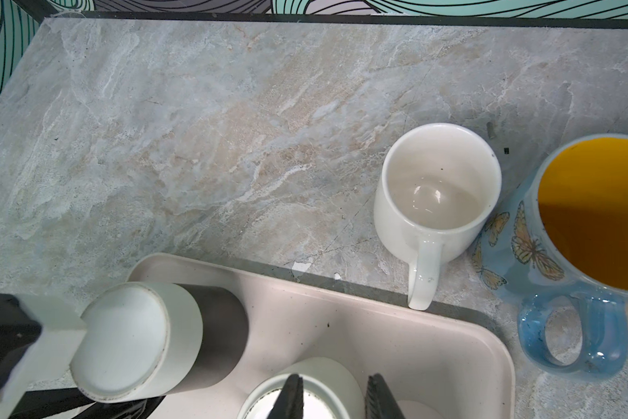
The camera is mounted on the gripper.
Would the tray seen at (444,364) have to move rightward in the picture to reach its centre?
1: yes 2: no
2
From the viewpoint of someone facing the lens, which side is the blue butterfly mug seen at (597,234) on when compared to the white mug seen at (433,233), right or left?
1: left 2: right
1
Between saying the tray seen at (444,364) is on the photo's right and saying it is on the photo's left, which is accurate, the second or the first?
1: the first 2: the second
1
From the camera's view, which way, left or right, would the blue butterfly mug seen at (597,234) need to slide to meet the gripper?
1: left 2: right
1
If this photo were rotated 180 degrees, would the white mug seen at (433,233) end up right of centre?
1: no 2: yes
1
